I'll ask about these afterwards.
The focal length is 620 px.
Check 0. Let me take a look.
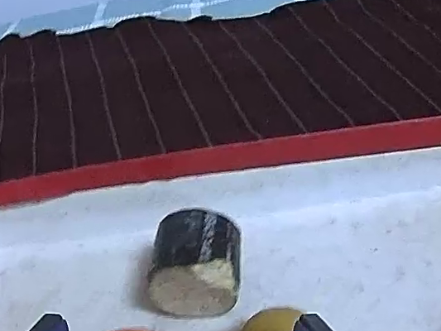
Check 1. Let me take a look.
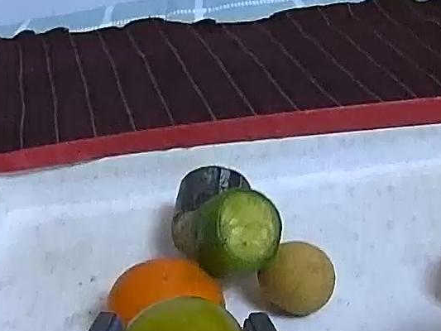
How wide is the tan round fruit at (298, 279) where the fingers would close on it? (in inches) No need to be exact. 1 inch
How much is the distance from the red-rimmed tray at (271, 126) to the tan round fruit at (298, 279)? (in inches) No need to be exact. 4 inches
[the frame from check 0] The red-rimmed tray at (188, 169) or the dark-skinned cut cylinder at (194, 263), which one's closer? the dark-skinned cut cylinder
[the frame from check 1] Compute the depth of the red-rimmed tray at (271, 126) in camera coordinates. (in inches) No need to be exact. 12 inches
